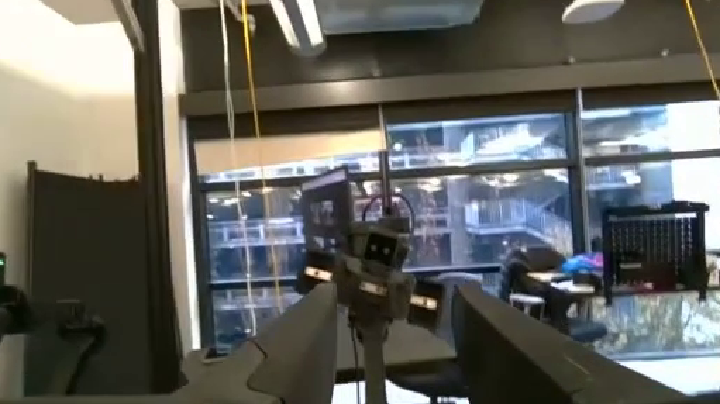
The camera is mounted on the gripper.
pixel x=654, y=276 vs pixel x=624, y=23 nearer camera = pixel x=654, y=276
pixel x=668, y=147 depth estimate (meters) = 3.62
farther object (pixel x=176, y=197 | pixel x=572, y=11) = pixel x=176, y=197
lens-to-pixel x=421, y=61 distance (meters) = 3.72
